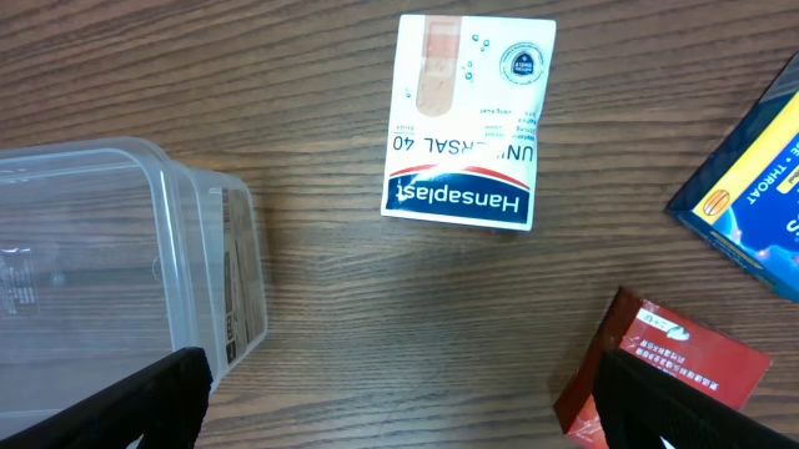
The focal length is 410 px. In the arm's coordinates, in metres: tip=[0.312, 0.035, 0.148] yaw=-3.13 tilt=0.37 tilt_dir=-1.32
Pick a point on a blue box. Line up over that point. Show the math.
Blue box: pixel (737, 201)
Going straight down, the gripper lands at: (419, 261)
Gap right in the picture ≈ 0.160 m
Gap up in the picture ≈ 0.039 m
Picture right, in the arm's axes = (cos(yaw), sin(yaw)) = (cos(-3.13), sin(-3.13)) = (-1.000, -0.012)
Picture up, in the arm's axes = (-sin(yaw), cos(yaw)) = (0.012, -1.000)
Move = gap right · picture right + gap up · picture up = 0.160 · (-1.000, -0.012) + 0.039 · (0.012, -1.000) = (-0.160, -0.041) m
Goal = tip + move = (0.312, 0.035) + (-0.160, -0.041) = (0.152, -0.006) m
Length of the move = √((-0.160)² + (-0.041)²) = 0.165 m
Lined up before the move (within 0.02 m)? 0.165 ≥ 0.02, so no
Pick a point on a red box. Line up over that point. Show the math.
Red box: pixel (689, 351)
Going straight down, the gripper lands at: (419, 261)
Gap right in the picture ≈ 0.142 m
Gap up in the picture ≈ -0.039 m
Picture right, in the arm's axes = (cos(yaw), sin(yaw)) = (cos(-3.13), sin(-3.13)) = (-1.000, -0.012)
Picture up, in the arm's axes = (-sin(yaw), cos(yaw)) = (0.012, -1.000)
Move = gap right · picture right + gap up · picture up = 0.142 · (-1.000, -0.012) + (-0.039) · (0.012, -1.000) = (-0.142, 0.037) m
Goal = tip + move = (0.312, 0.035) + (-0.142, 0.037) = (0.170, 0.072) m
Length of the move = √((-0.142)² + 0.037²) = 0.147 m
Lined up before the move (within 0.02 m)? 0.147 ≥ 0.02, so no
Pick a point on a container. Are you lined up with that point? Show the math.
Container: pixel (131, 276)
Going straight down, the gripper lands at: (419, 261)
Gap right in the picture ≈ -0.198 m
Gap up in the picture ≈ -0.016 m
Picture right, in the arm's axes = (cos(yaw), sin(yaw)) = (cos(-3.13), sin(-3.13)) = (-1.000, -0.012)
Picture up, in the arm's axes = (-sin(yaw), cos(yaw)) = (0.012, -1.000)
Move = gap right · picture right + gap up · picture up = -0.198 · (-1.000, -0.012) + (-0.016) · (0.012, -1.000) = (0.198, 0.018) m
Goal = tip + move = (0.312, 0.035) + (0.198, 0.018) = (0.510, 0.053) m
Length of the move = √(0.198² + 0.018²) = 0.199 m
Lined up (within 0.02 m)? 0.199 ≥ 0.02, so no
